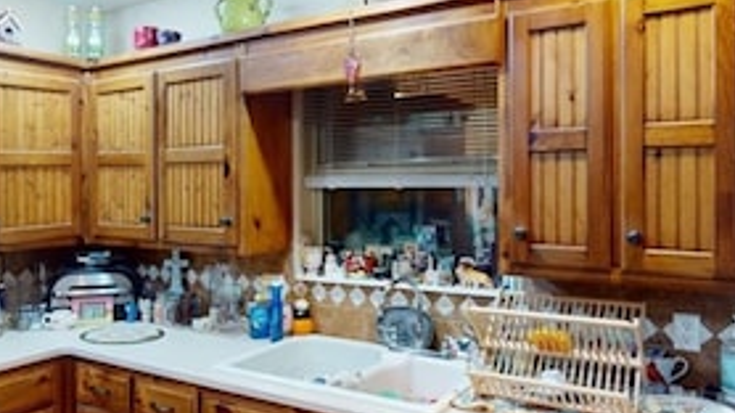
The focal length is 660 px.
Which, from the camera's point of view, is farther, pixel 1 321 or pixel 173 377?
pixel 1 321

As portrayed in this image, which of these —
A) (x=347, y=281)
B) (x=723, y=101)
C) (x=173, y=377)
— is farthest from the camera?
(x=347, y=281)

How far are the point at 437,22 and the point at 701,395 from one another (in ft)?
4.77

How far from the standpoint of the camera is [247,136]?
2.72m

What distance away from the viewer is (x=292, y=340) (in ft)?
9.05

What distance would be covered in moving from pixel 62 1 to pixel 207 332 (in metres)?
1.98

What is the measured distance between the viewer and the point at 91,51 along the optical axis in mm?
3300

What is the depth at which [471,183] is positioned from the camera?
2.54m

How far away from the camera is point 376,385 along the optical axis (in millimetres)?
2381

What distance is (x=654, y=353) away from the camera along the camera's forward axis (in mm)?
2168

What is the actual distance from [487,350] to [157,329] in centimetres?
165

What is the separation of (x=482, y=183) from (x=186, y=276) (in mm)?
1606

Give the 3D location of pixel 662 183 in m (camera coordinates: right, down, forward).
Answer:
(0.80, -0.05, 1.90)

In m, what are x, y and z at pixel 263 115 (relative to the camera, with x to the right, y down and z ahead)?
(-0.45, -0.37, 2.81)

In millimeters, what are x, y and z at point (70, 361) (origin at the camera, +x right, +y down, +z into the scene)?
(-1264, 659, 2669)

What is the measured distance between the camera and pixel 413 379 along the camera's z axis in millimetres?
2475

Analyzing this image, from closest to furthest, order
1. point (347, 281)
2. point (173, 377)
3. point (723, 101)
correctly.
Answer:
1. point (723, 101)
2. point (173, 377)
3. point (347, 281)

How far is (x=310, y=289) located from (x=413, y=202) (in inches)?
23.9

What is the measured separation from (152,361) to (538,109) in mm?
1634

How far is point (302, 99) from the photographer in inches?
117

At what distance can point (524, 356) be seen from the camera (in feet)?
6.76

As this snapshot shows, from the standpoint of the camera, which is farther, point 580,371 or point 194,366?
point 194,366

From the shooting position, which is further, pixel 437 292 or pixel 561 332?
pixel 437 292
